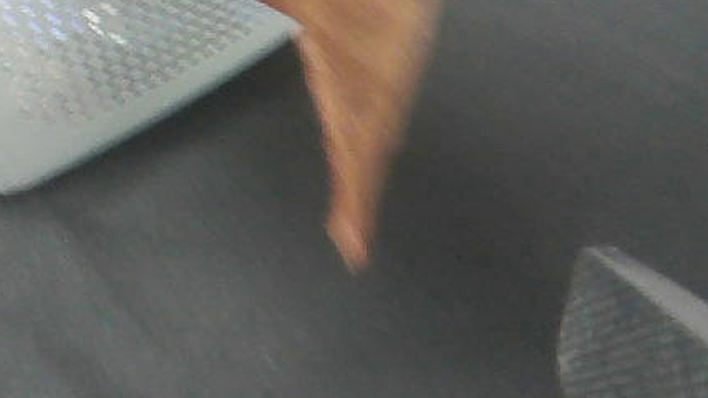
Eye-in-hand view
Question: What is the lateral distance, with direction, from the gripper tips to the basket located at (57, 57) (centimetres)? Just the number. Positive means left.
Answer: +8.0

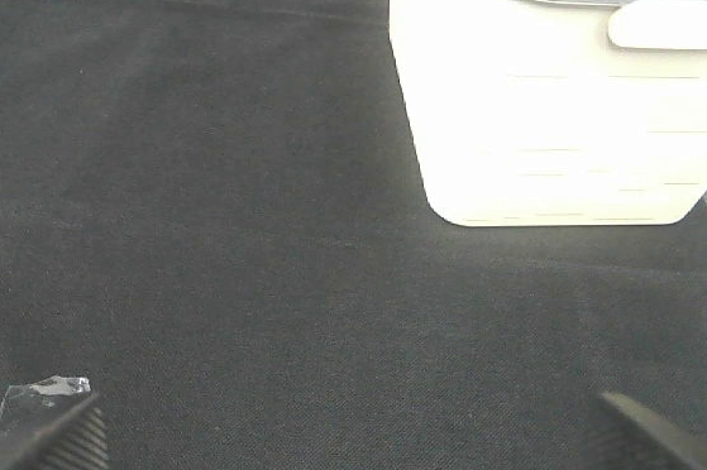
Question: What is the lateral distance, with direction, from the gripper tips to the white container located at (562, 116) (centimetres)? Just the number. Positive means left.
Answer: -12.8

